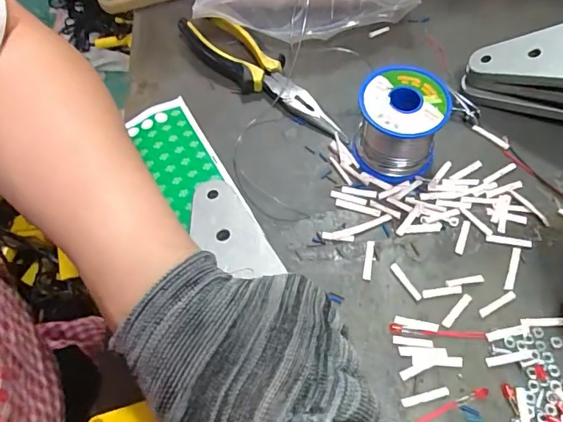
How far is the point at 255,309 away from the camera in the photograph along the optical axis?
0.224 meters

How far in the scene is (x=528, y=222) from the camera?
33.7 centimetres

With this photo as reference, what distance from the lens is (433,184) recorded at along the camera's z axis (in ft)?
1.166

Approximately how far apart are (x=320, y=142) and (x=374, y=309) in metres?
0.145

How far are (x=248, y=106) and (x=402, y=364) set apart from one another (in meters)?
0.244

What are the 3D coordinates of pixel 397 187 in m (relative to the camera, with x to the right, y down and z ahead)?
(0.092, -0.019, 0.356)

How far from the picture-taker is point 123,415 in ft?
0.827

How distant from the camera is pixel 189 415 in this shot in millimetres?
205

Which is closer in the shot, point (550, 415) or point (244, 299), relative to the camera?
point (244, 299)

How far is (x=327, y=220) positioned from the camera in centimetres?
35.0

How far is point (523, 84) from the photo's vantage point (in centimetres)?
35.4

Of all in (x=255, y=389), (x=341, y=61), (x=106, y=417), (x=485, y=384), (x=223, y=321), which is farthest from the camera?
(x=341, y=61)

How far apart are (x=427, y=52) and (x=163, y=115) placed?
0.840ft

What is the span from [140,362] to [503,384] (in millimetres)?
215

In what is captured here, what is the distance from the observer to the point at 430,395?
28.8 centimetres

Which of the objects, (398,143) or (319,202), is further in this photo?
(319,202)

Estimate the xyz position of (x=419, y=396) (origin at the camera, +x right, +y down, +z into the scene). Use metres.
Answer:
(0.086, 0.113, 0.288)

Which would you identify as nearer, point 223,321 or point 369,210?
point 223,321

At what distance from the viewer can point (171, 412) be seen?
21.2cm

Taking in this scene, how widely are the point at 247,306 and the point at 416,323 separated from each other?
0.137 m

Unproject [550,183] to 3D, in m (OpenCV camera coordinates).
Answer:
(0.215, -0.023, 0.353)

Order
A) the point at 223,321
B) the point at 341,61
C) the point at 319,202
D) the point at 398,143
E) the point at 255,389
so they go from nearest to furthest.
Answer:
the point at 255,389, the point at 223,321, the point at 398,143, the point at 319,202, the point at 341,61

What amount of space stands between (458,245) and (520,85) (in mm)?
145
